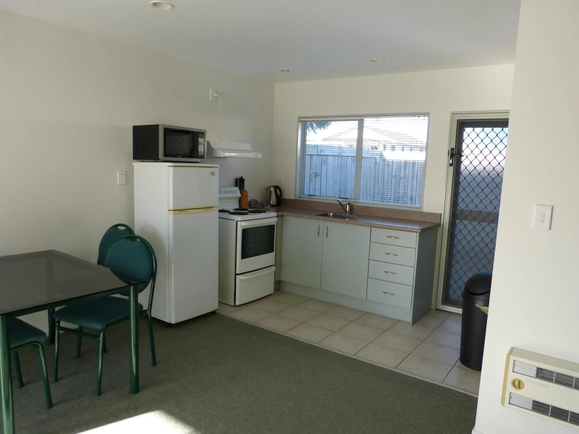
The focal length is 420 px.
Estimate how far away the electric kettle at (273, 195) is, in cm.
510.5
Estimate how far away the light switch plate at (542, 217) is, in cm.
193.1
